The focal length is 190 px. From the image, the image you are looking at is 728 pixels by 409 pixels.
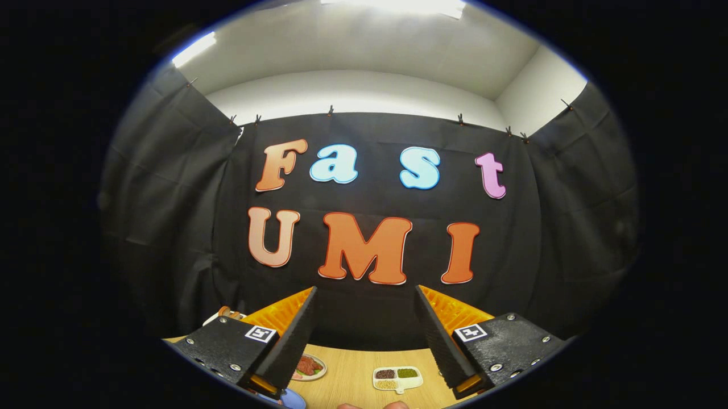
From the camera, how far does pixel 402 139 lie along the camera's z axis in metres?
0.918

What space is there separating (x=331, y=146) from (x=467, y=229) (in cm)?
81.8

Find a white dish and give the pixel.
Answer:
[212,318]

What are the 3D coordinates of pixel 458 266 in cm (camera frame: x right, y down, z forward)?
(37.9, 26.7, 69.8)

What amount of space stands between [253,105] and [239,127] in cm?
76.6

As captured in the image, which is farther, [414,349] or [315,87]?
[315,87]

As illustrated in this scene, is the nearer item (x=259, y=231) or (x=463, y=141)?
(x=259, y=231)

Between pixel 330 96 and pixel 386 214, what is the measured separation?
1.644m

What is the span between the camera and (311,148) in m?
0.924

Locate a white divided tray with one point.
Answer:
(397, 379)

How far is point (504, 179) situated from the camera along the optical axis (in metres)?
0.829

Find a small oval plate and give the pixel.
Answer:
(309,367)

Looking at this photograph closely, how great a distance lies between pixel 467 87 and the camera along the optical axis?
1.802 m

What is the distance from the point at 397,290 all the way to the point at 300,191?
67.3 cm

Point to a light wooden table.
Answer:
(352, 369)

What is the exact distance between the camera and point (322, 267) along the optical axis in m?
0.734

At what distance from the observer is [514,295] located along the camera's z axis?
0.640 metres

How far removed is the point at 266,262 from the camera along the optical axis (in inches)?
30.24

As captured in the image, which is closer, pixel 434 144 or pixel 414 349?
pixel 414 349

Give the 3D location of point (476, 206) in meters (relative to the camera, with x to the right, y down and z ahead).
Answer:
(0.508, -0.030, 0.780)

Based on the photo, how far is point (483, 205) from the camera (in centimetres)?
78.1
